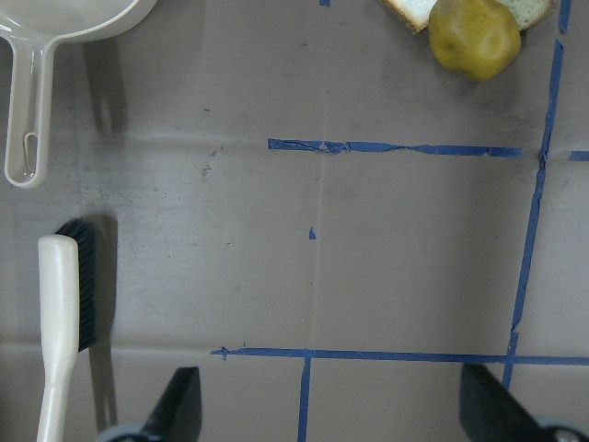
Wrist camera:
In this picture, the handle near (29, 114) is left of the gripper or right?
left

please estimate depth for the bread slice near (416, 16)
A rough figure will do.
406 millimeters

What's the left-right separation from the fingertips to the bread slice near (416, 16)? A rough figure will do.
right: 102 millimeters

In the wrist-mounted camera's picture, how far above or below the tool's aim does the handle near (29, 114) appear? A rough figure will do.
up: 131 millimeters

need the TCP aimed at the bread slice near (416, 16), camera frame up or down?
up

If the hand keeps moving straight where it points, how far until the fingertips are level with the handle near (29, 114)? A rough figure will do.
220 millimeters

